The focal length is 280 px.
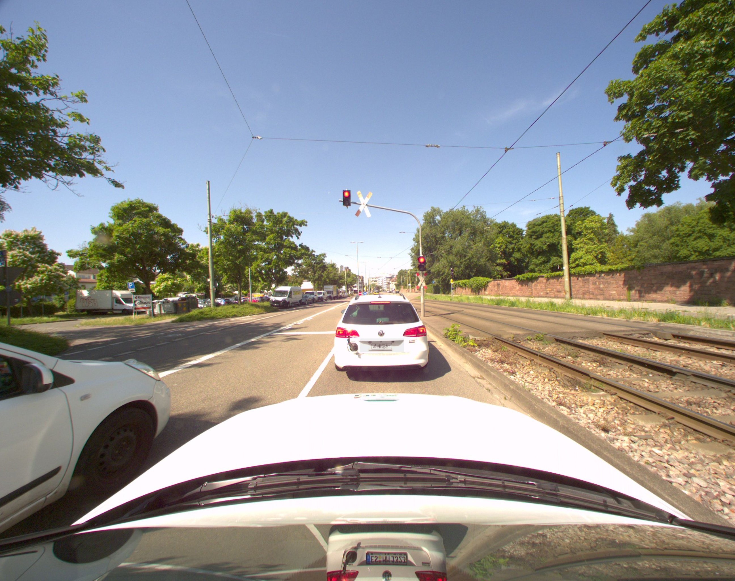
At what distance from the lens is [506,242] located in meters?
73.2

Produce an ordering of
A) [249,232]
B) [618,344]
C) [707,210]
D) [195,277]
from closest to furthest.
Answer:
[618,344] → [707,210] → [249,232] → [195,277]

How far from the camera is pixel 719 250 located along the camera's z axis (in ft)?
149

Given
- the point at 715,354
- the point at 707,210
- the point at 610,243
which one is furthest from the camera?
the point at 610,243

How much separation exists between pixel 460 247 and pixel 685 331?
43.3 m

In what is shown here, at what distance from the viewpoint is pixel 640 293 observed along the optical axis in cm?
1517

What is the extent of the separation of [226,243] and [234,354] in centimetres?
1902

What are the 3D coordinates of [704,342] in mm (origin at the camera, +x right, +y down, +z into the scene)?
(7894, 1258, 6539)

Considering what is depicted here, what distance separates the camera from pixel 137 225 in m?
20.6

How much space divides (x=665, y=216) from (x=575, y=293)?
2575 inches

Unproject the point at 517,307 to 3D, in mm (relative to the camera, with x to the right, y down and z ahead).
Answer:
(8695, 1137, 16569)

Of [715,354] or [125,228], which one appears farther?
[125,228]

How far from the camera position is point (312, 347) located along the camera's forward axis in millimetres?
7457

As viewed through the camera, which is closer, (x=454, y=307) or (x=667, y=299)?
(x=667, y=299)

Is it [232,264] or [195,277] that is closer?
[232,264]

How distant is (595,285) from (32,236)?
51.9m

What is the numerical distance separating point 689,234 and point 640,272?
57.3 metres

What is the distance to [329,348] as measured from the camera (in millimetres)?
7297

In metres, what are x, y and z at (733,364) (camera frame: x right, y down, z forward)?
(6.39, 1.32, 4.88)

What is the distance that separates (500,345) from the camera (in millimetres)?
6722

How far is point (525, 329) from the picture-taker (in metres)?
8.55

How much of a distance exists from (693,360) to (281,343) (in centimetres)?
933

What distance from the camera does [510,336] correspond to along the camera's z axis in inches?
309
